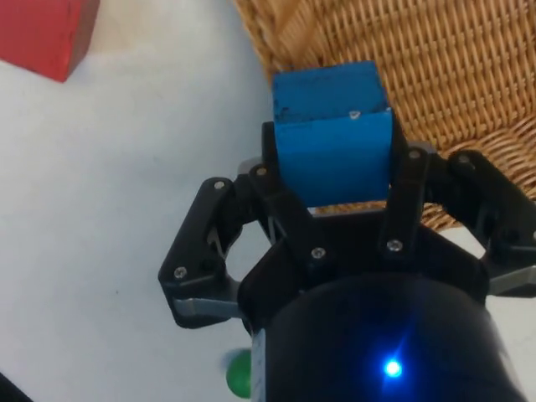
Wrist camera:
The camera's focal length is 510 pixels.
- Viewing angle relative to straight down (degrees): 36 degrees
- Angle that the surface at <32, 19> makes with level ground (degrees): 2 degrees
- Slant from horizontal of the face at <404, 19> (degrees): 3 degrees
